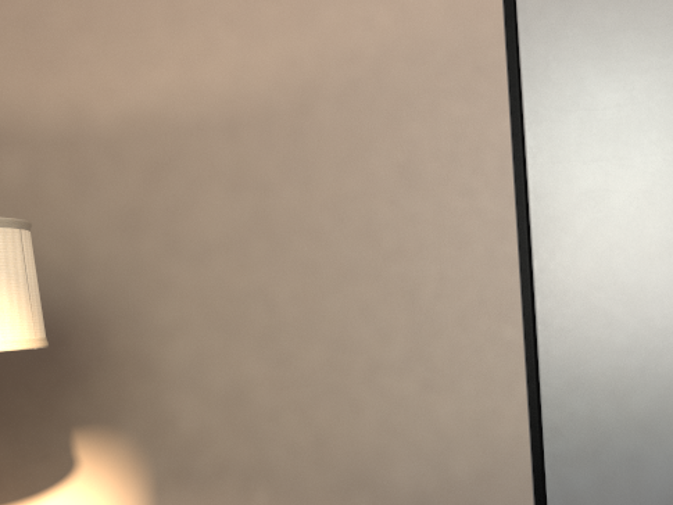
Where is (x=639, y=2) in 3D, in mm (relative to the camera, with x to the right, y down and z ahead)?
(739, -612, 2946)

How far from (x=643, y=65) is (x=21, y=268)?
1.56 metres

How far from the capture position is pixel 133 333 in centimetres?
317

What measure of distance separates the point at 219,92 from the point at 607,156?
3.21 feet

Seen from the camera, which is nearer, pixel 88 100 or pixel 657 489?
pixel 657 489

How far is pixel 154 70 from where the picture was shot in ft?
10.4

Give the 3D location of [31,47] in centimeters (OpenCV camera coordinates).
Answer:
(-77, -52, 326)

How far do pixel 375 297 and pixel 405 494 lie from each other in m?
0.49

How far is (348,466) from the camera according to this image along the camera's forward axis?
9.93ft

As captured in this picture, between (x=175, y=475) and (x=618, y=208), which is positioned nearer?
(x=618, y=208)

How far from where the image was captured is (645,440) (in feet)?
9.54

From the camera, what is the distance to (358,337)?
3031mm

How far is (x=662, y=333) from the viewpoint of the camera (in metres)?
2.91

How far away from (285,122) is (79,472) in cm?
103

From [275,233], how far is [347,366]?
0.38 m

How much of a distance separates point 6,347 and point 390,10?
1.37m

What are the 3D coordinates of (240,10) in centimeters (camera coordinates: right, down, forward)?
(-23, -60, 313)

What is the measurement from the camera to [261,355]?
10.1ft

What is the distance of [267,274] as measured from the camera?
309 cm

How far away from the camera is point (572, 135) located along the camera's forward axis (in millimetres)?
2973

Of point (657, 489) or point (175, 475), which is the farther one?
point (175, 475)
